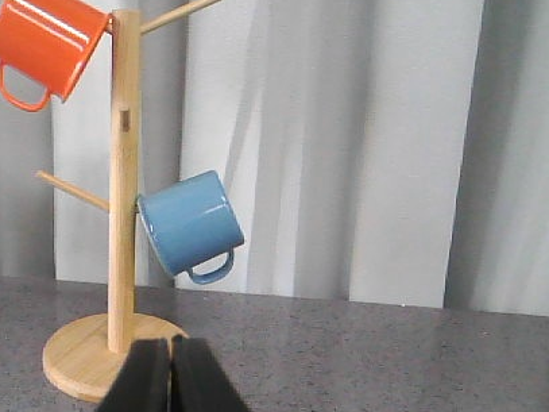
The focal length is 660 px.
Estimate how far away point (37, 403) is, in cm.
50.6
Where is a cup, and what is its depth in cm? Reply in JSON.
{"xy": [190, 222], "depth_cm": 49.7}
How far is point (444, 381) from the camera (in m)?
0.554
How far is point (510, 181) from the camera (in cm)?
63.2
